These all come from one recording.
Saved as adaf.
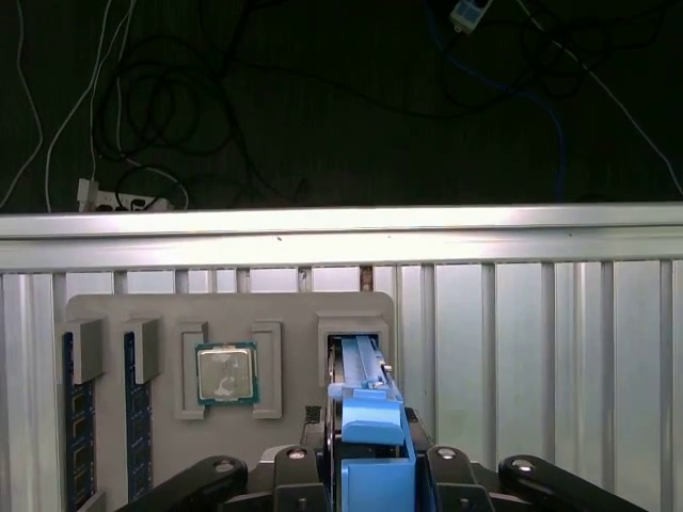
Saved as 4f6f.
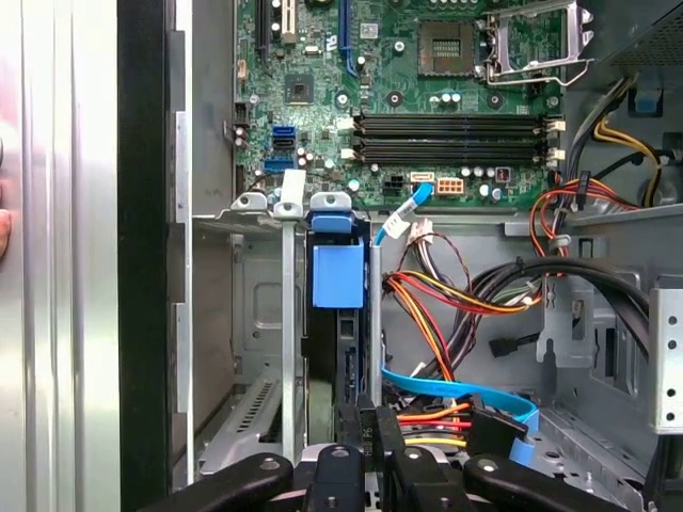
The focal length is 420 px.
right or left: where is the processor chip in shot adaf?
Left
